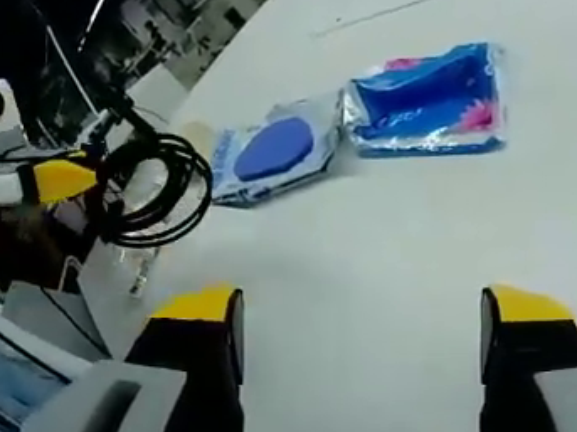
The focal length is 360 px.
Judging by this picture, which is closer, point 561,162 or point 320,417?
point 561,162

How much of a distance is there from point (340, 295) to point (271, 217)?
0.121 meters

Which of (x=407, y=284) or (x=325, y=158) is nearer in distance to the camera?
(x=407, y=284)

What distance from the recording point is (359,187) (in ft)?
0.903

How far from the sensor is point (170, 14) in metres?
4.599

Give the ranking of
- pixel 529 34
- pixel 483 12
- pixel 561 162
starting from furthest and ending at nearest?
pixel 483 12, pixel 529 34, pixel 561 162

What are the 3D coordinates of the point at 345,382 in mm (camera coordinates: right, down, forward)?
(29, 104, 199)

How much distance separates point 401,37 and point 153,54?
5479 mm

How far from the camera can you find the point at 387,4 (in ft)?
1.362

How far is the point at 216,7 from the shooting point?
4.301 metres

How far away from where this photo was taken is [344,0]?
53.8 cm

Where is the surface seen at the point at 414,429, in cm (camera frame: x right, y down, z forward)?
(5.7, 11.8, 15.5)

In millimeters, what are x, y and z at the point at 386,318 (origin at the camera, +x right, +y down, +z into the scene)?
(55, 64, 203)

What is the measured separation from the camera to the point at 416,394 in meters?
0.166

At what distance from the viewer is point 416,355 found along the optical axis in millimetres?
178

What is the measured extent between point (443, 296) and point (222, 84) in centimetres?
65.6

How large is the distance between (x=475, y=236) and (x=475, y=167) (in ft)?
0.168

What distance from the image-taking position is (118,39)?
463.9cm

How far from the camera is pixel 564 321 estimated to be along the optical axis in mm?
74

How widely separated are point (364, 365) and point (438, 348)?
46 millimetres

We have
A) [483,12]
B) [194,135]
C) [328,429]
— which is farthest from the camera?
[194,135]

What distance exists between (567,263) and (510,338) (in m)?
0.103

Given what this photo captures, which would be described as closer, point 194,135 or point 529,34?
point 529,34
